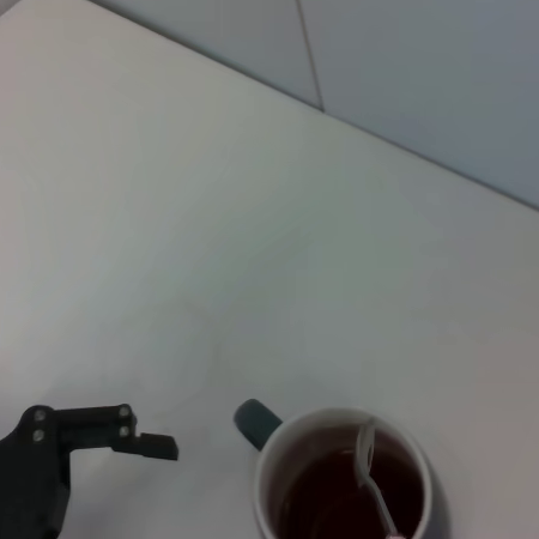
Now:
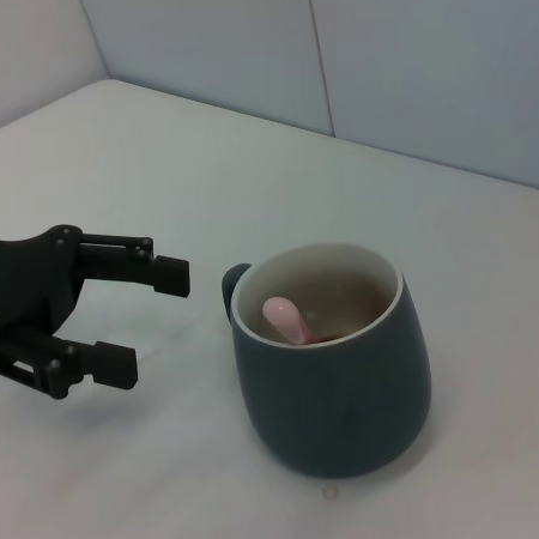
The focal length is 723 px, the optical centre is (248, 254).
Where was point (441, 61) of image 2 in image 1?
[452, 88]
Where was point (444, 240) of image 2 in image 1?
[453, 288]
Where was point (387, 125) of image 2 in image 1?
[386, 122]
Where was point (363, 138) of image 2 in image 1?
[358, 124]
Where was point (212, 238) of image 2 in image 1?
[205, 269]
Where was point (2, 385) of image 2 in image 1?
hidden
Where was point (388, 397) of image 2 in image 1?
out of view
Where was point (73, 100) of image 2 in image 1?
[16, 21]
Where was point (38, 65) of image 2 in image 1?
out of view
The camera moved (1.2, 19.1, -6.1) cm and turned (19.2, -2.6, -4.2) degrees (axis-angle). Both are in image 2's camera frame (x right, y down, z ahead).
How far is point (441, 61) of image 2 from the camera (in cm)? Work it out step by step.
Same point in image 1: (452, 88)
Lens distortion: small
With the camera's turn undone = (452, 88) rotated by (-19.2, 2.6, 4.2) degrees = (487, 349)
Parallax in y = 349 − 61 = 288 px
Pixels from centre = 349 − 254 = 95 px
Depth = (focal length × move down − pixels from centre × move ahead) ÷ parallax = (723 × 19.1 − 95 × (-6.1)) ÷ 288 = (13809.3 − (-579.5)) ÷ 288 = 14388.8 ÷ 288 = 50.0 cm
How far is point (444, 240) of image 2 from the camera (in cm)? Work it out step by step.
Same point in image 1: (453, 288)
Lens distortion: small
With the camera's turn undone = (453, 288) rotated by (-19.2, 2.6, 4.2) degrees = (495, 565)
Parallax in y = 565 − 240 = 325 px
Pixels from centre = 565 − 254 = 311 px
Depth = (focal length × move down − pixels from centre × move ahead) ÷ parallax = (723 × 19.1 − 311 × (-6.1)) ÷ 325 = (13809.3 − (-1897.1)) ÷ 325 = 15706.4 ÷ 325 = 48.3 cm
